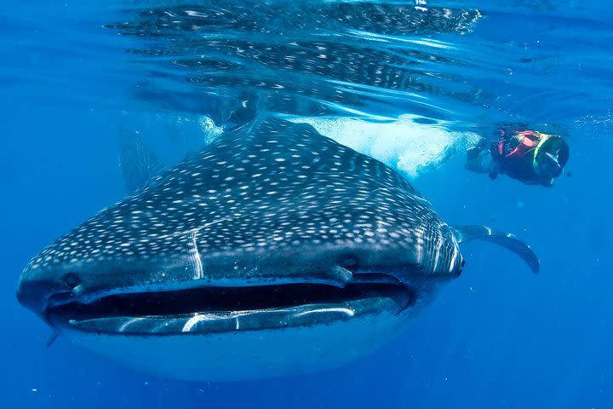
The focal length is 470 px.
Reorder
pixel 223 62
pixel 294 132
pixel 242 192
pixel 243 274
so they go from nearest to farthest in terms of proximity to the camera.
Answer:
pixel 243 274 < pixel 242 192 < pixel 294 132 < pixel 223 62

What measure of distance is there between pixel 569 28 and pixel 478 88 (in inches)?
163

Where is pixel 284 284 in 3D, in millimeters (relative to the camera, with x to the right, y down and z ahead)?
(-132, 483, 2871)

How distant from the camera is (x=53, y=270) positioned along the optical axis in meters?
2.87

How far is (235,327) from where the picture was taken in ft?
8.36

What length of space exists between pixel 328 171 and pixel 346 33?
491 centimetres

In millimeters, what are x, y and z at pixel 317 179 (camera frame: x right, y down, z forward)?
(104, -226, 4266)

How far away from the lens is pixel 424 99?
44.7 ft

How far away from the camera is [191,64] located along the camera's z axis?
11.8 metres

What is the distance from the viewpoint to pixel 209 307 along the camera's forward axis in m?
2.84

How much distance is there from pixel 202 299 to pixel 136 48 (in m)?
9.84

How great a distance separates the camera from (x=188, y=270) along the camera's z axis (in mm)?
2566

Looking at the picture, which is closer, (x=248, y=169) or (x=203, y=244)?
(x=203, y=244)

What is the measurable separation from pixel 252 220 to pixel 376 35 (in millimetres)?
6546

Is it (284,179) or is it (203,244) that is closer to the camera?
(203,244)

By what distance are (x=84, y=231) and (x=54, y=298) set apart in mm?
569

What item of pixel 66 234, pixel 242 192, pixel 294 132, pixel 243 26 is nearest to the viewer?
pixel 66 234

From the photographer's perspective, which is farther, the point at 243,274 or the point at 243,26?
the point at 243,26

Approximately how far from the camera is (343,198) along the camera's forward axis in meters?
3.61

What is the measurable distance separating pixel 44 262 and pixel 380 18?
661 cm

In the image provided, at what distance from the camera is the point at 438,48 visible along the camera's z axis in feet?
30.3

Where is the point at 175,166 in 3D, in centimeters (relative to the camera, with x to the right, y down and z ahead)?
(-148, -43, 536)

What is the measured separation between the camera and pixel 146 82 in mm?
14859
